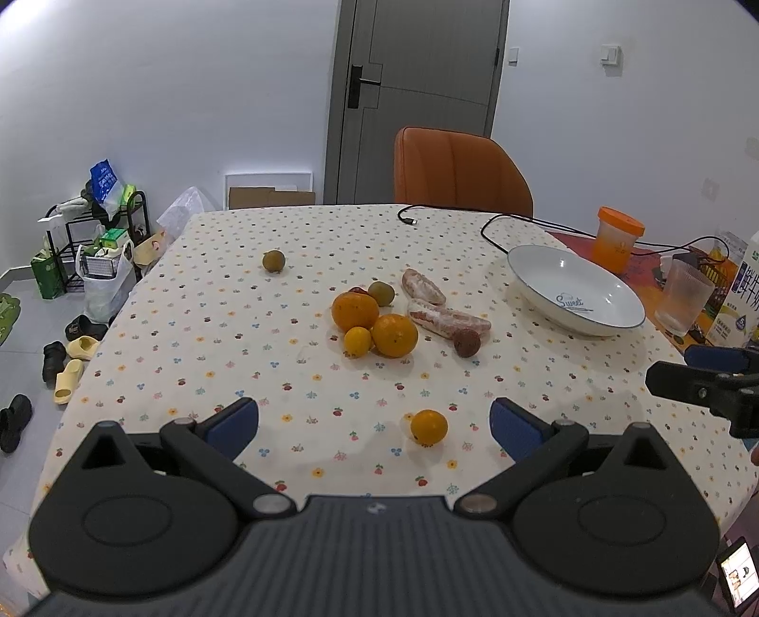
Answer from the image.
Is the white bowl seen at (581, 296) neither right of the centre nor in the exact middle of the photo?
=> no
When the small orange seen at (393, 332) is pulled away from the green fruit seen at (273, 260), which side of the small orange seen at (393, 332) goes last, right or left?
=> left
